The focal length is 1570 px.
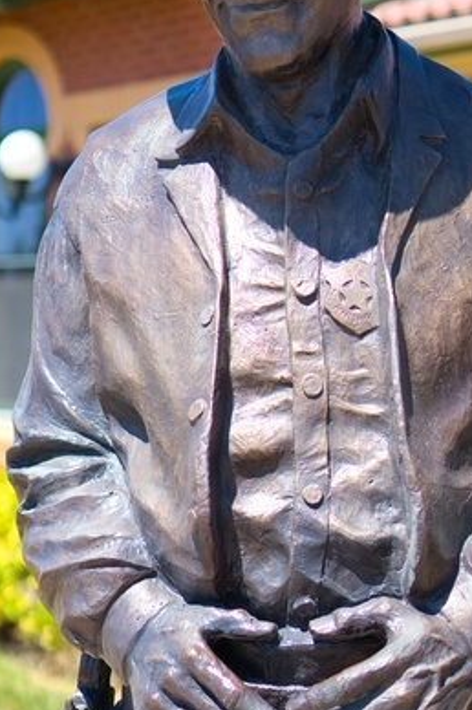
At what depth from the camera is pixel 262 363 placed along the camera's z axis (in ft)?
6.63

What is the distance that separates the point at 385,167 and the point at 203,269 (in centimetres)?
28

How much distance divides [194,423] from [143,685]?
1.10 feet

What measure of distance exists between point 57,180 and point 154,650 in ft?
30.6

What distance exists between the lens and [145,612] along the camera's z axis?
2007mm

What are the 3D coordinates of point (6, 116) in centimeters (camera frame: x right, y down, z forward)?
(-176, -183, 1222)

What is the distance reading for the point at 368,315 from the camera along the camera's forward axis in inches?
79.0

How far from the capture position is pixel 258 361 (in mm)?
2020

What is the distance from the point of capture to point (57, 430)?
219 centimetres

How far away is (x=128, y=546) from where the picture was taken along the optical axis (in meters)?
2.08

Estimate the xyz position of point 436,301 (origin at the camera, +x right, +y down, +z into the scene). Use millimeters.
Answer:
(258, -70, 2015)

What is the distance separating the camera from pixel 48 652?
838 cm

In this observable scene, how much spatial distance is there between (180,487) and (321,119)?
1.73 ft

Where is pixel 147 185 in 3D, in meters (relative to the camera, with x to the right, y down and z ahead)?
(-0.12, -0.23, 2.17)

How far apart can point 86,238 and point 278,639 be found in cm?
62

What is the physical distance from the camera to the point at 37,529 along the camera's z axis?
2136mm

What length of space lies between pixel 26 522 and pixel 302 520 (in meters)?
0.42

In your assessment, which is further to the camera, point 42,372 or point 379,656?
point 42,372

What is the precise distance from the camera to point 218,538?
6.56ft
